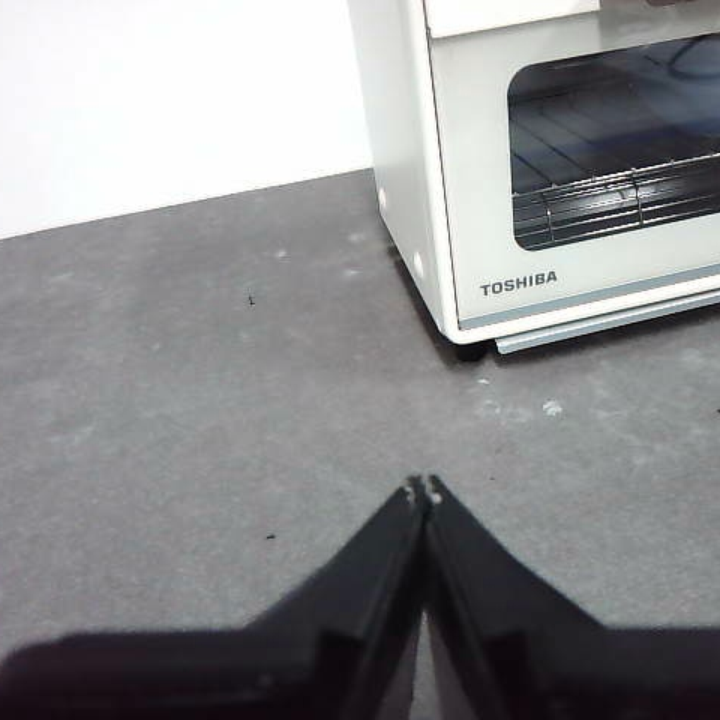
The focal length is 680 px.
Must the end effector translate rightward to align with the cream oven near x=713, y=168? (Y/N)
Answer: Y
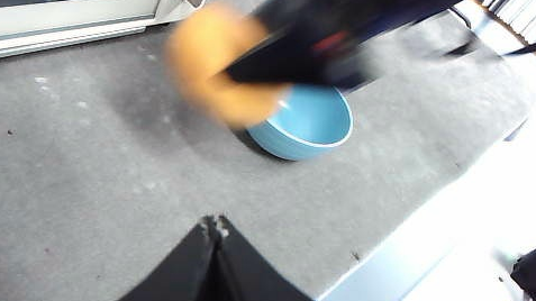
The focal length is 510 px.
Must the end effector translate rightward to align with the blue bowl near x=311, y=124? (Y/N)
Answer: Y
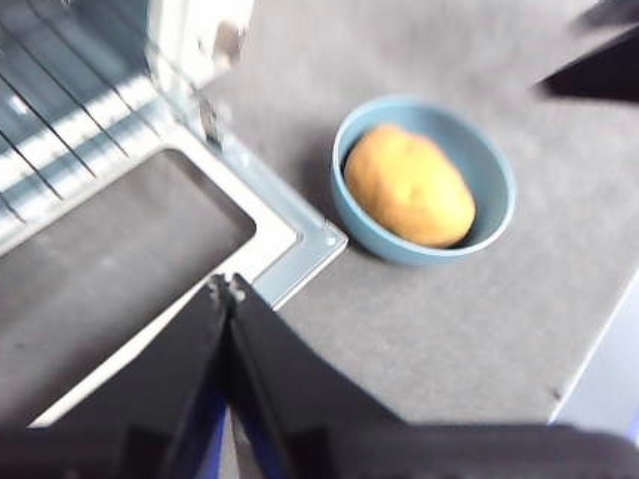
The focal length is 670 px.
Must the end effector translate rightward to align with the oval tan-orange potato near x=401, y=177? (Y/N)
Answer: Y
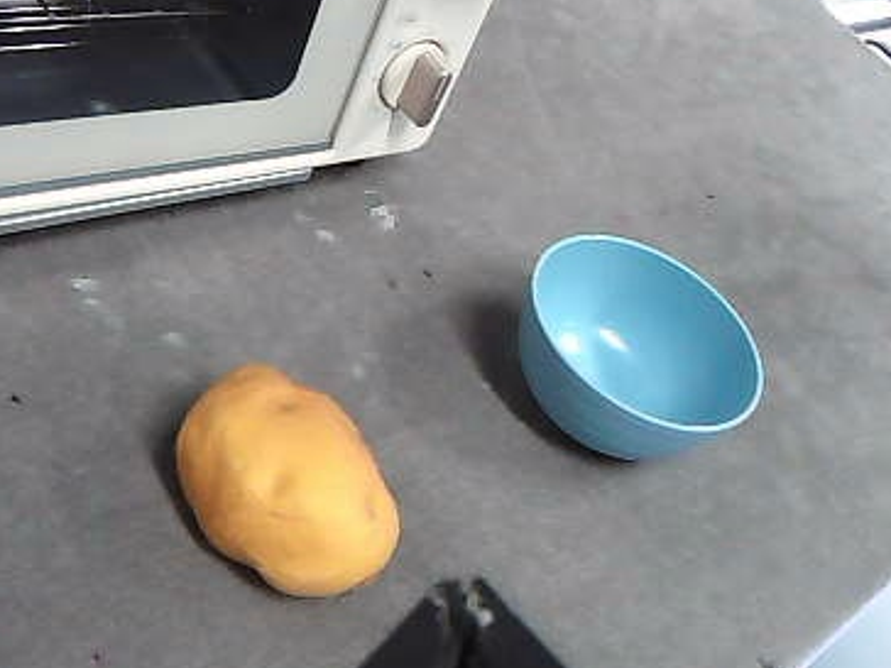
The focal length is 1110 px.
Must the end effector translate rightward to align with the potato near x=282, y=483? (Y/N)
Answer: N
